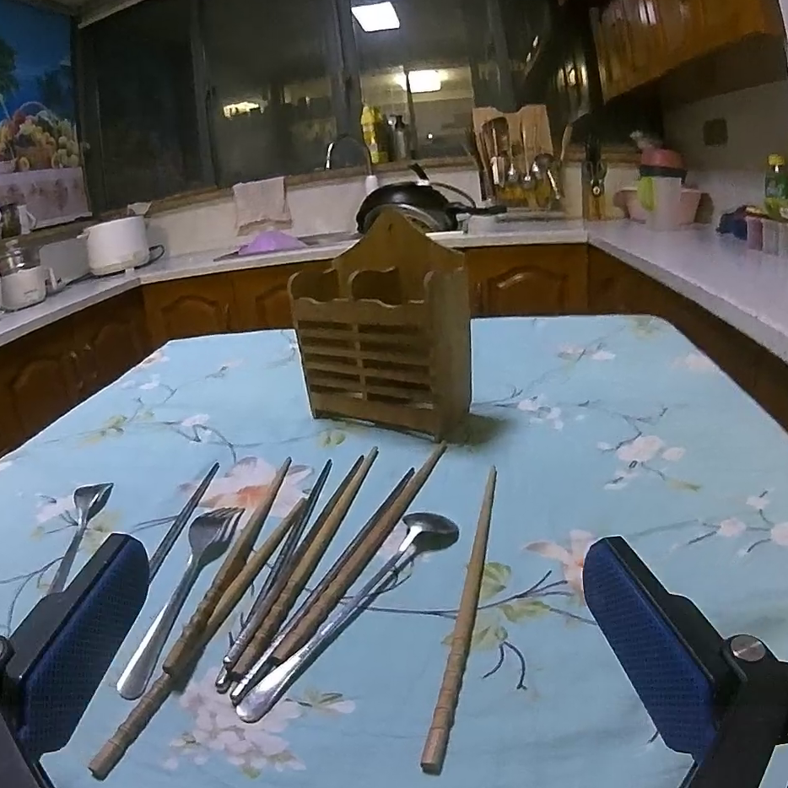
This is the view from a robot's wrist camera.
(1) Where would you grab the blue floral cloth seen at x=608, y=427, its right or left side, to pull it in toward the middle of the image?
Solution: Left
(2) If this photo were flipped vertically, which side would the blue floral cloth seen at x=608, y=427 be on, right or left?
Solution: Right
